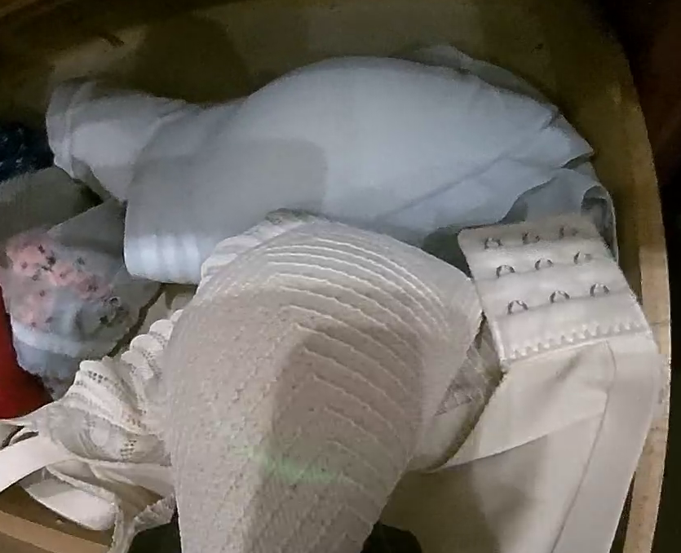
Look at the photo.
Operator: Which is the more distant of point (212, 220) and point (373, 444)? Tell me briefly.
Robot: Of point (212, 220) and point (373, 444), the camera is farther from point (212, 220).
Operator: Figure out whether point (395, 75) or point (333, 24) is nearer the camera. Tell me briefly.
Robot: Of point (333, 24) and point (395, 75), the camera is closer to point (395, 75).
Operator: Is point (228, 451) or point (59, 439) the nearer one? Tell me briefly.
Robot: Of the two, point (228, 451) and point (59, 439), the one nearest the camera is point (228, 451).
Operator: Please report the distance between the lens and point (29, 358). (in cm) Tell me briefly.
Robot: Point (29, 358) appears at a camera distance of 19.3 cm.
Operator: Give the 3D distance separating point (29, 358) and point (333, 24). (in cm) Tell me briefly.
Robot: In the real scene, point (29, 358) and point (333, 24) are separated by 23.1 cm, point to point.
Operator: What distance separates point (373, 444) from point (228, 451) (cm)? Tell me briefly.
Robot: The vector from point (373, 444) to point (228, 451) has a length of 2.7 cm.
